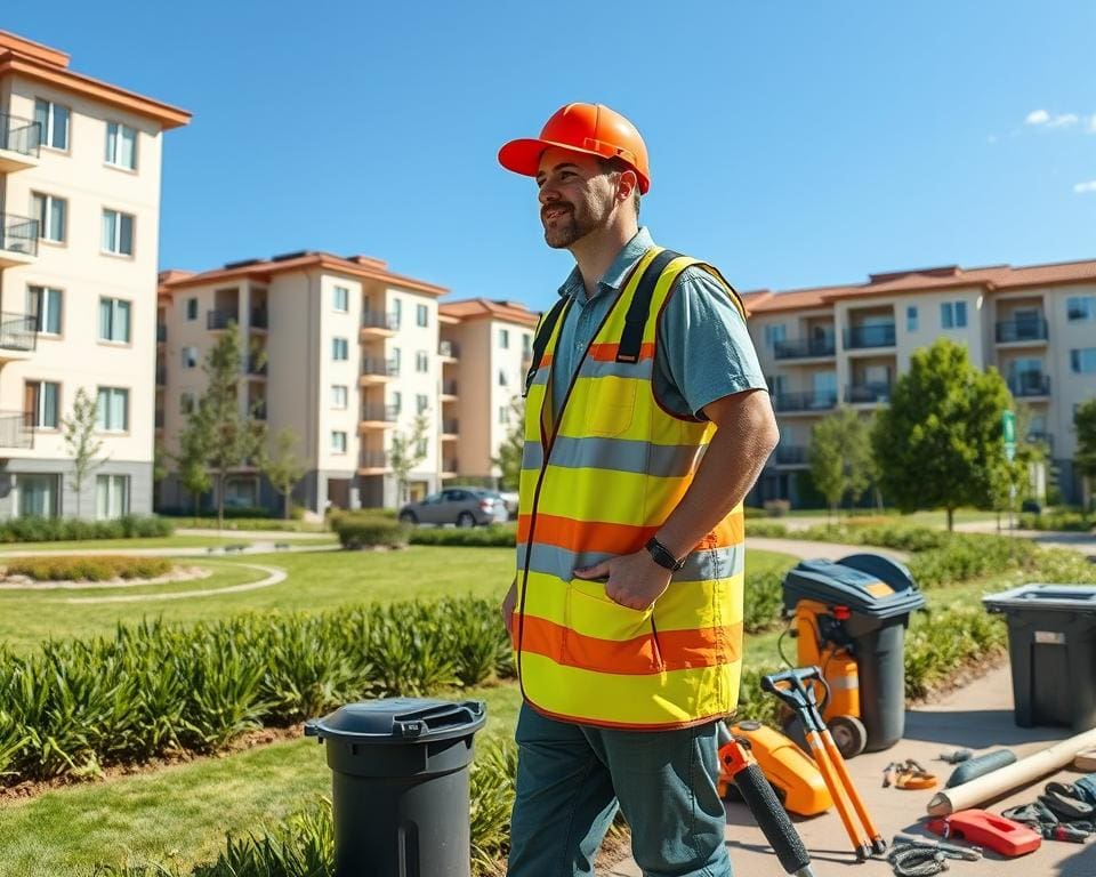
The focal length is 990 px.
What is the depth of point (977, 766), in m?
5.133
